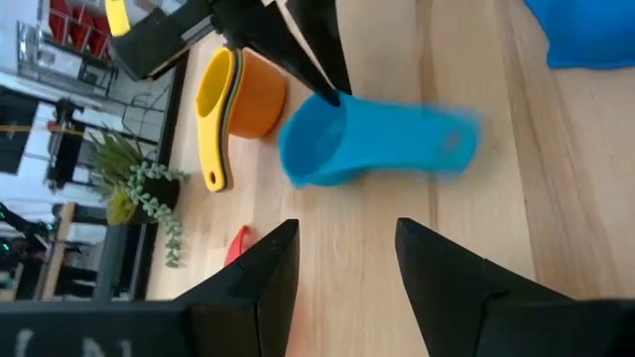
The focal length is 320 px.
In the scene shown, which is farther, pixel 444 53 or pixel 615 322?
pixel 444 53

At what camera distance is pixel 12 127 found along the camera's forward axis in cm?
216.9

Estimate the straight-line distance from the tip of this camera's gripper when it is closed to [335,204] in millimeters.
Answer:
124

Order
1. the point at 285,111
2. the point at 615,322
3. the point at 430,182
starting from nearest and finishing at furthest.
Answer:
the point at 615,322, the point at 430,182, the point at 285,111

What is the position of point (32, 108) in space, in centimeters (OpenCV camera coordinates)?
(-203.1, -51.8, 224.2)

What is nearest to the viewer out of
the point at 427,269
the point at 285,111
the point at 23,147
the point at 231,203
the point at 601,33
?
the point at 427,269

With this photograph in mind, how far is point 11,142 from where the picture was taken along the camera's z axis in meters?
2.159

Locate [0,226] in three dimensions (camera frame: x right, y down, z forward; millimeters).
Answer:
(-1960, 275, 1952)

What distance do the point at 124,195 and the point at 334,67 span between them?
38.1 cm

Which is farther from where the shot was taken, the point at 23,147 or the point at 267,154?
the point at 23,147

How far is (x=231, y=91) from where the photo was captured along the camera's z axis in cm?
27.4

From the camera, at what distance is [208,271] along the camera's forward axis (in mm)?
356

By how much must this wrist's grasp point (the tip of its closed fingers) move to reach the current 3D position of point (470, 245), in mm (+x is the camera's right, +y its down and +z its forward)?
(64, 12, 48)

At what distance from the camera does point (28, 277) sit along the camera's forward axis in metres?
1.925

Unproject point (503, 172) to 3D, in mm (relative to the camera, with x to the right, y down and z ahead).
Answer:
(89, -5, 154)

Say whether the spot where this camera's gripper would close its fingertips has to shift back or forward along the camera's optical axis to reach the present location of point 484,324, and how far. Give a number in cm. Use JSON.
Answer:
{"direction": "back", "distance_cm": 5.0}

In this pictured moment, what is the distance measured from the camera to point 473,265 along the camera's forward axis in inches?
2.81

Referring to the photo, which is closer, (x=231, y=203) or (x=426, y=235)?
(x=426, y=235)

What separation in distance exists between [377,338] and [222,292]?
0.150 m

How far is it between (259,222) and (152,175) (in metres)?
0.228

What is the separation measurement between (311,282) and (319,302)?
0.017 meters

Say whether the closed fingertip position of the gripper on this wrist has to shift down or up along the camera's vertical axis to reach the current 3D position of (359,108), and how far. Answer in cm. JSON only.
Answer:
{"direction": "up", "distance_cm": 6.3}

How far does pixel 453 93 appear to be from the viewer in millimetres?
184

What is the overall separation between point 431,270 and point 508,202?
93 mm

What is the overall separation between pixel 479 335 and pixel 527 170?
113 mm

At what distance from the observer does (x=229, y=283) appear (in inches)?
2.53

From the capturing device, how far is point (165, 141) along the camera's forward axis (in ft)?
1.853
